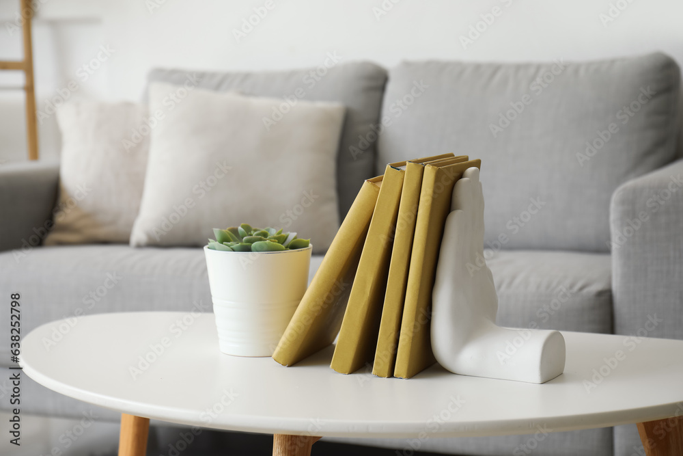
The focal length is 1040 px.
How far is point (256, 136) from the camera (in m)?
1.949
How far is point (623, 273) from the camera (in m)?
1.466
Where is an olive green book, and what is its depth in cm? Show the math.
Position in the image: (401, 264)
Opposite edges: (378, 375), (423, 158)
Apparent span = √((423 − 378)² + (375 − 158)²) = 222 px
Actual span ≈ 21.0 cm
Depth = focal length × actual span / apparent span = 1040 × 21.0 / 222 = 98.4 cm
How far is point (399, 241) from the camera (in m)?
0.986
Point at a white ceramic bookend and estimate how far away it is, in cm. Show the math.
Position in the image: (479, 305)
Opposite edges: (454, 188), (507, 379)
Apparent span = √((507 − 454)² + (379 − 188)²) = 198 px
Actual span ≈ 18.8 cm
Depth = focal length × actual span / apparent span = 1040 × 18.8 / 198 = 98.7 cm
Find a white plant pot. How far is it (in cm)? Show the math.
Position in the image: (255, 297)
Opposite edges: (229, 354), (275, 251)
Apparent span = √((275 − 229)² + (354 − 251)²) = 113 px
Actual span ≈ 11.4 cm
Depth = focal length × actual span / apparent span = 1040 × 11.4 / 113 = 104.9 cm
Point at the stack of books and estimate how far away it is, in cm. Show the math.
Position in the image: (379, 275)
Opposite edges: (334, 369), (436, 156)
Apparent span = √((436 − 334)² + (369 − 156)²) = 236 px
Actual span ≈ 22.6 cm
Depth = focal length × actual span / apparent span = 1040 × 22.6 / 236 = 99.6 cm
